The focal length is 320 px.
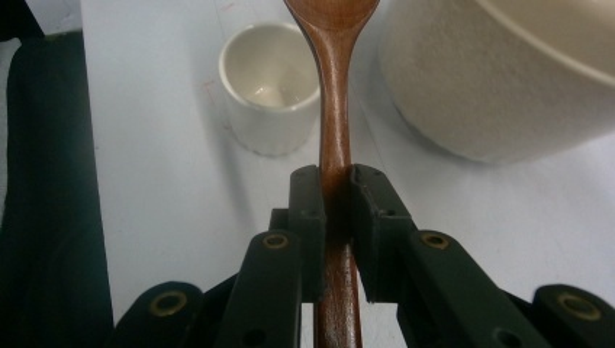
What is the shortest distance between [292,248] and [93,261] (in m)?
0.28

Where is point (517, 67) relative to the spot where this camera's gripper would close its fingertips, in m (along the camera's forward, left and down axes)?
(0.031, -0.088, -0.055)

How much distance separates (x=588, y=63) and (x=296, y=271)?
0.14 metres

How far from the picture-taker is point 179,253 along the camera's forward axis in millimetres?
205

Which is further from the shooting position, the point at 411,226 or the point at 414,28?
the point at 414,28

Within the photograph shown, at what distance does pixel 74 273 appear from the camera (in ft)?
0.87

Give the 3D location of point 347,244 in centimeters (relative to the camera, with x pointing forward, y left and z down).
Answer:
(9.0, -1.1, 2.0)

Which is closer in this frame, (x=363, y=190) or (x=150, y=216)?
(x=363, y=190)

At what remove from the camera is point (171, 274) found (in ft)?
0.66

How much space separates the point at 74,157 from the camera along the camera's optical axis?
0.29 metres

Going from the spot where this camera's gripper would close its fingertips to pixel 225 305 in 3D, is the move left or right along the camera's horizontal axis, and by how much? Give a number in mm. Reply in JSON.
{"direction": "left", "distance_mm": 26}

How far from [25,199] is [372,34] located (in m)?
0.34

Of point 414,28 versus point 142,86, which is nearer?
point 414,28

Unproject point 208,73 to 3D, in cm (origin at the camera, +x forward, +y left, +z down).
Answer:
(25.0, 7.9, -8.0)

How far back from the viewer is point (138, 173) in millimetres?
219

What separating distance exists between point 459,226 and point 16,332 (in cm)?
34.7

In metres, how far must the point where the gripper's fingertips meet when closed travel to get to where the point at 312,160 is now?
0.13

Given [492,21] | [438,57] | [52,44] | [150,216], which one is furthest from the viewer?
[52,44]

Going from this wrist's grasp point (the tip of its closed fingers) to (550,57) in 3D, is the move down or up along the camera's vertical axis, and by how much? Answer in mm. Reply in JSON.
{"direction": "up", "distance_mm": 52}

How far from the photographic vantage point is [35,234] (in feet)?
0.87

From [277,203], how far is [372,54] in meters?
0.16

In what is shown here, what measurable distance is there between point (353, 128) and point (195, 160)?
0.12 metres

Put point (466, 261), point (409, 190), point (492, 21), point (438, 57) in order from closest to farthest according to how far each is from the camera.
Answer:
1. point (466, 261)
2. point (492, 21)
3. point (438, 57)
4. point (409, 190)

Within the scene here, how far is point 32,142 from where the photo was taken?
0.925ft

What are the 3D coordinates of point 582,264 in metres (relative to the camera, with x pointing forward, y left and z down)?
(0.233, -0.205, 0.068)

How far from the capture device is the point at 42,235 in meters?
0.27

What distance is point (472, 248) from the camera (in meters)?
0.23
